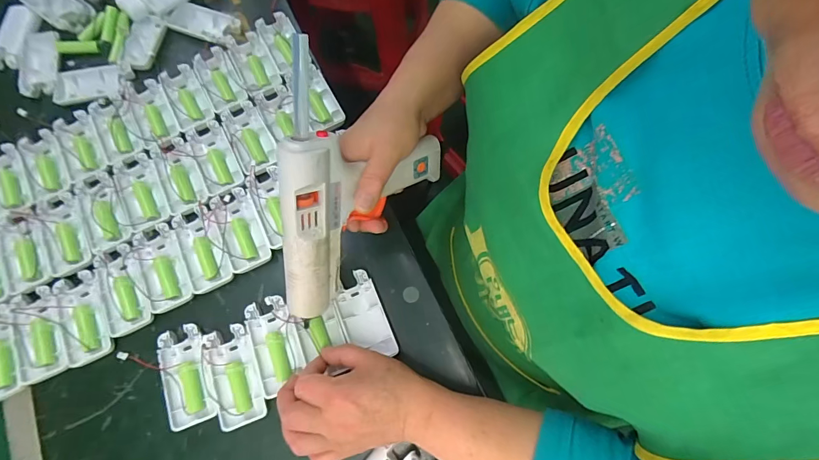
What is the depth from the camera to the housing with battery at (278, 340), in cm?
40.2
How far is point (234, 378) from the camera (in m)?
0.388
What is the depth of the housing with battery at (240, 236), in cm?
43.7
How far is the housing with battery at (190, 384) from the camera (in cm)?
39.7
